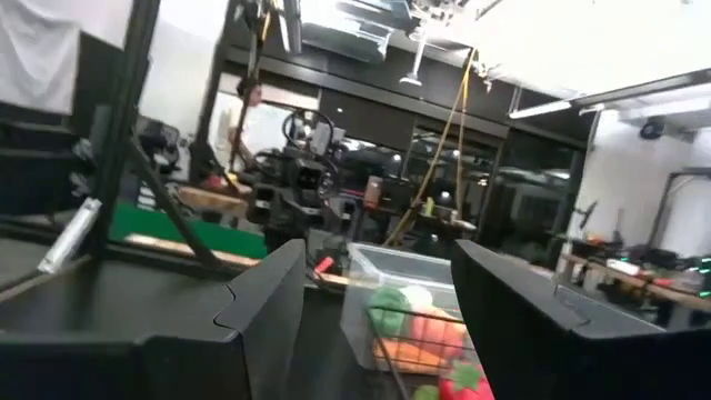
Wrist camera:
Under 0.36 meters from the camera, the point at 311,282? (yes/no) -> no
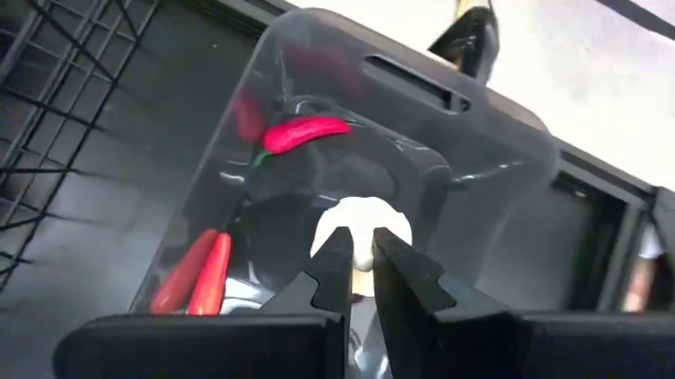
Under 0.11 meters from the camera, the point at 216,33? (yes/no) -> no
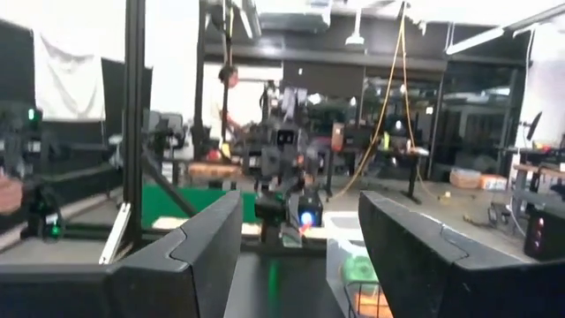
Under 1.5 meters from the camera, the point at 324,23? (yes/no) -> no
